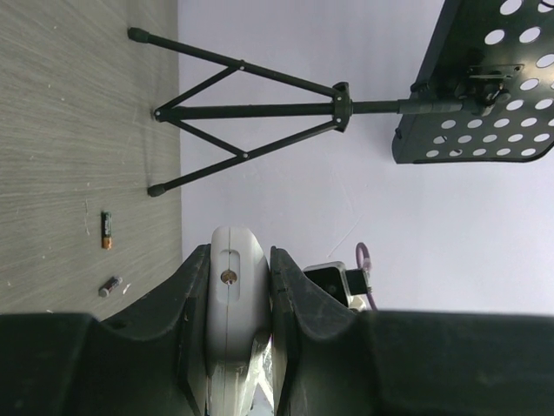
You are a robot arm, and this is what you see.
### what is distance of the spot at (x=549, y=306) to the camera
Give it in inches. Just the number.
32

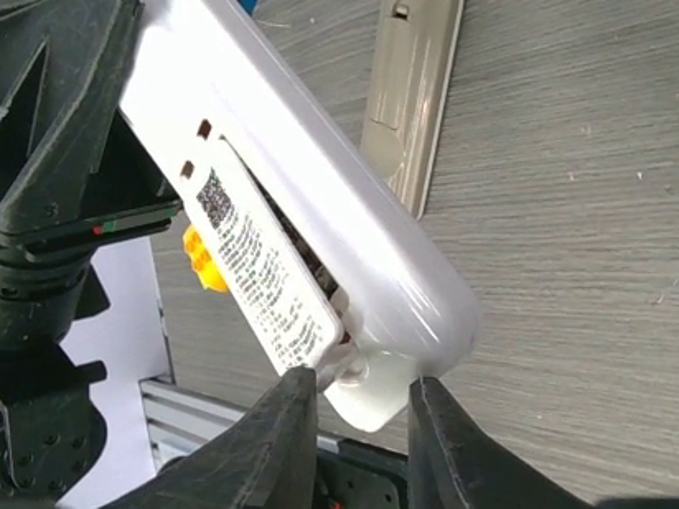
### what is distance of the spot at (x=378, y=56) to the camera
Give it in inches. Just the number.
16

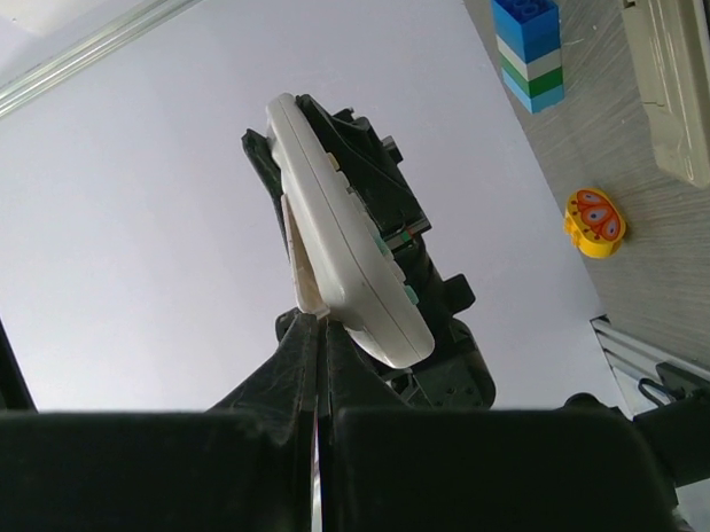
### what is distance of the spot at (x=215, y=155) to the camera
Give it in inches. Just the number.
31

